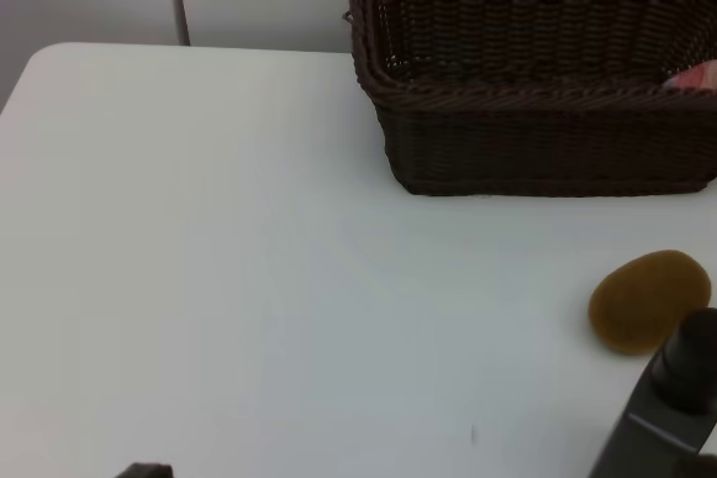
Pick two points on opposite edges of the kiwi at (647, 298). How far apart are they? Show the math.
Real span ≈ 7.9 cm
Endpoints: (600, 340), (693, 259)
Span in the image = √((693 − 600)² + (340 − 259)²) = 123 px
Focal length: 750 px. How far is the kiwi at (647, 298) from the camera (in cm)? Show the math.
Depth = focal length × real span ÷ span in the image = 750 × 7.9 ÷ 123 = 48.2 cm
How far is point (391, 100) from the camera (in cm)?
50.6
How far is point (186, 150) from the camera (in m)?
0.64
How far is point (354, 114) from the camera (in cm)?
68.2
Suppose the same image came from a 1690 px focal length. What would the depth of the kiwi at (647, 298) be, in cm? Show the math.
Depth = focal length × real span ÷ span in the image = 1690 × 7.9 ÷ 123 = 108.5 cm
